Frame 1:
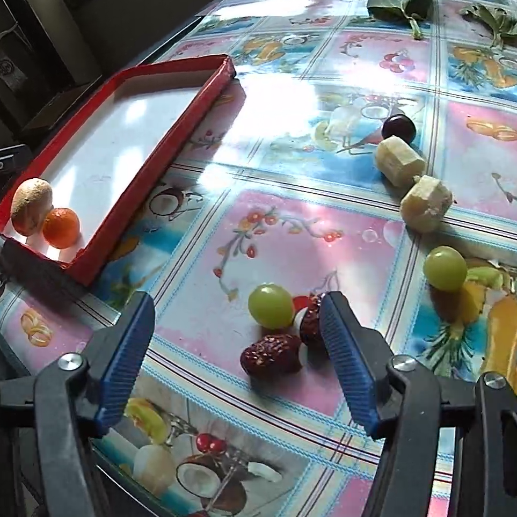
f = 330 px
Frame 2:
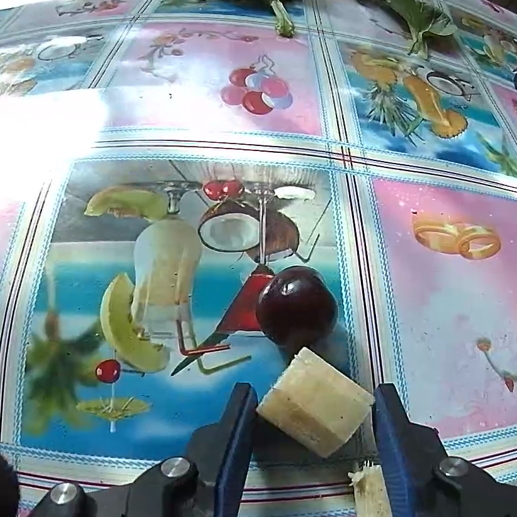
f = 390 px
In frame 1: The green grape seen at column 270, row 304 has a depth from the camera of 0.17 m.
